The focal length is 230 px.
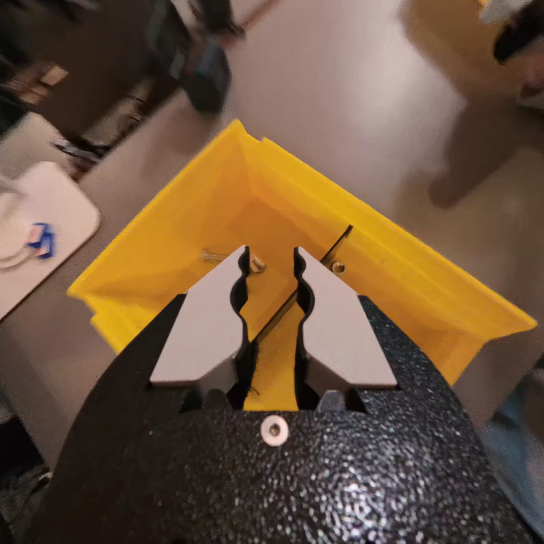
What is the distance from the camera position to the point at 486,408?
229 mm

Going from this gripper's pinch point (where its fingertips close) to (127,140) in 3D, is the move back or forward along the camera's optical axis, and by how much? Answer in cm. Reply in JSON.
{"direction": "forward", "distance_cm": 19.9}

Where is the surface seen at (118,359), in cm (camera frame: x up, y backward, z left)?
(-2.6, -6.8, 4.6)

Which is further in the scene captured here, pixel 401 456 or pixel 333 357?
pixel 333 357

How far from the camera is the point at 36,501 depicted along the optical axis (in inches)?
33.19

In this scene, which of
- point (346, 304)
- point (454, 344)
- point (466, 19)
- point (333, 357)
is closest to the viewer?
point (333, 357)

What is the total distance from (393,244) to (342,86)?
0.285 meters

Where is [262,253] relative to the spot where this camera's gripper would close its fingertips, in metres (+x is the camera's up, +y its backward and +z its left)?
(0.008, -0.133, 0.012)

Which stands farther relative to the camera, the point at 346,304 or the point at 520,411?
the point at 520,411

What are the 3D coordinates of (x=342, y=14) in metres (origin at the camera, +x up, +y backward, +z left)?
(0.404, -0.357, -0.111)

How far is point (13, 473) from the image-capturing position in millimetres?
306

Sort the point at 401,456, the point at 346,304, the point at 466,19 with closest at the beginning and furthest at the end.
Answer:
the point at 401,456 → the point at 346,304 → the point at 466,19

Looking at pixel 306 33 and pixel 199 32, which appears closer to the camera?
pixel 306 33

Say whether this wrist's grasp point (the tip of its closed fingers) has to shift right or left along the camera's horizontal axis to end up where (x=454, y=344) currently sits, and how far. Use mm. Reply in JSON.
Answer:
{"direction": "right", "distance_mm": 162}

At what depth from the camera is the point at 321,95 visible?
0.331 metres

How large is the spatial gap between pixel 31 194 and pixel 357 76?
51.5 centimetres

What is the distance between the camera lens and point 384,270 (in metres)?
0.223

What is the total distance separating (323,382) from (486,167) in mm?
364

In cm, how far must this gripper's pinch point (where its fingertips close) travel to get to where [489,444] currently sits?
40.5

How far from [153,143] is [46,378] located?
13.71 inches

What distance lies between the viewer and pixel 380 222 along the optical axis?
0.584 ft

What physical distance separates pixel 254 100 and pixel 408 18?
0.852 feet

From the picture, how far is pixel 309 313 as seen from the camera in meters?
0.087

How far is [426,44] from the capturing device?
32.7 cm

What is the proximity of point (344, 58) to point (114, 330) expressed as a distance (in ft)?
1.516

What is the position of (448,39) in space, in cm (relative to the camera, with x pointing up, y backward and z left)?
(33.1, -32.5, -25.1)

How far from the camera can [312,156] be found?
1.020 feet
